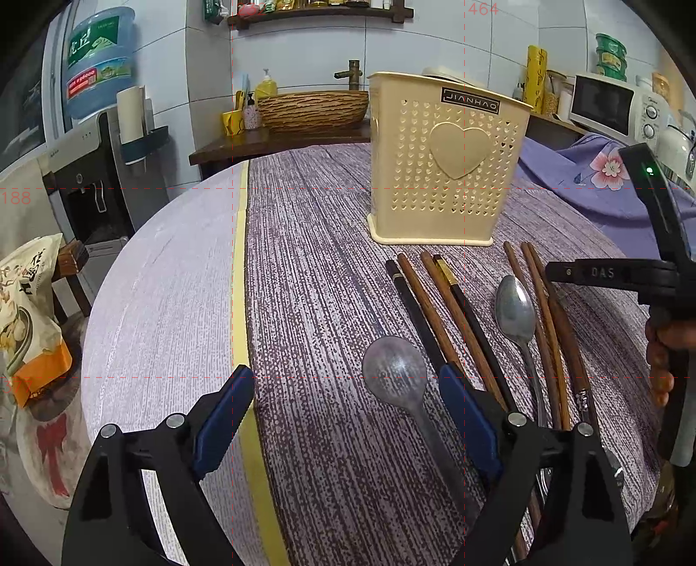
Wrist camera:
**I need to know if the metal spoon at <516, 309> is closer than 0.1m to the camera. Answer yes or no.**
no

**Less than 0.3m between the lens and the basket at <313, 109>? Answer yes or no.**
no

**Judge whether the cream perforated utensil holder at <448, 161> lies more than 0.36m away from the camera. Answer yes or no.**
no

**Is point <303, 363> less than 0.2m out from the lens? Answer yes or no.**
yes

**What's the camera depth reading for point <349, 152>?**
I'd say 0.508m.

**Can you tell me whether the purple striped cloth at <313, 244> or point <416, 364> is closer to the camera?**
Point <416, 364> is in front.

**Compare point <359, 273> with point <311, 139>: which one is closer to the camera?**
Going with point <359, 273>.

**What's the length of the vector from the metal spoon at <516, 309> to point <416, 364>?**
That's roughly 0.089m.

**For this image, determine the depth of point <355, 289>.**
It's roughly 0.201m from the lens.

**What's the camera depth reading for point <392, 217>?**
I'd estimate 0.232m.

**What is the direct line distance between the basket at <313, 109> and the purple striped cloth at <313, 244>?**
~0.635m

